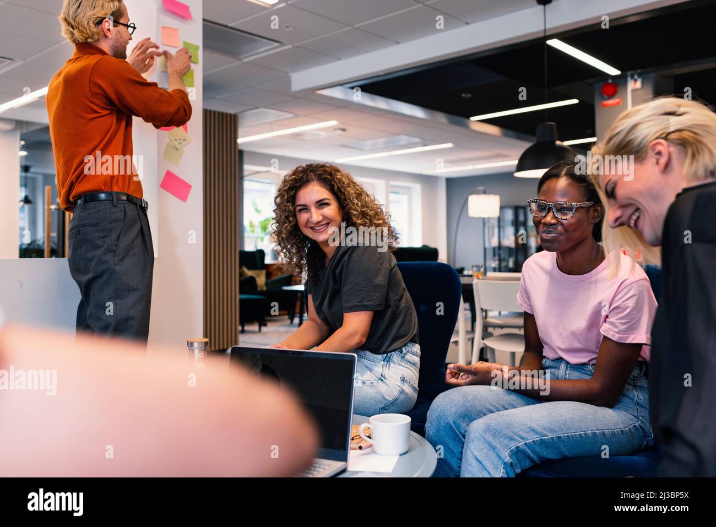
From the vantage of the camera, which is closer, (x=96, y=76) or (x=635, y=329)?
(x=635, y=329)

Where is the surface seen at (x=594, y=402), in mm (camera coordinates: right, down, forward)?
(586, 344, 1458)

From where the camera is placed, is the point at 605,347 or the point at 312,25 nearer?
the point at 605,347

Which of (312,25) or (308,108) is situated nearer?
(312,25)

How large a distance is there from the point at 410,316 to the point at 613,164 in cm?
94

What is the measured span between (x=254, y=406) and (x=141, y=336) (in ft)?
3.63

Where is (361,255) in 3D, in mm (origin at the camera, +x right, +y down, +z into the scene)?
(9, -23, 1769)

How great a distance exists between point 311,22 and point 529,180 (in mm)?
8848

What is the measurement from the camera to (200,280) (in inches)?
99.0

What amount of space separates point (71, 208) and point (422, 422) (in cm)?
137

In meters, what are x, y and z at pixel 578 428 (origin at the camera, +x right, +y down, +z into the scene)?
(0.52, 0.39, 1.38)

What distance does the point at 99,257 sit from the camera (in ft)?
6.00

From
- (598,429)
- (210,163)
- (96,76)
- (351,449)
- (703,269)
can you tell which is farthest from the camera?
(210,163)

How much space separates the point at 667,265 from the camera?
0.83 m

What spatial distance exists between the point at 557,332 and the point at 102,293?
4.52 ft

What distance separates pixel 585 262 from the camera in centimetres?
163

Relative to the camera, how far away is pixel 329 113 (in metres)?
7.11

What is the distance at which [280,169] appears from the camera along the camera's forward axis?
10789mm

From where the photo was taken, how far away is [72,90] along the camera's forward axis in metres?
1.86

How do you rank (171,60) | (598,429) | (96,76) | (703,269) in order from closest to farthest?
(703,269), (598,429), (96,76), (171,60)

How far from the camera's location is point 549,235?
162cm

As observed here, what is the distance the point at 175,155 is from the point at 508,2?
3042mm

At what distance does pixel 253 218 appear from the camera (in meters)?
10.6
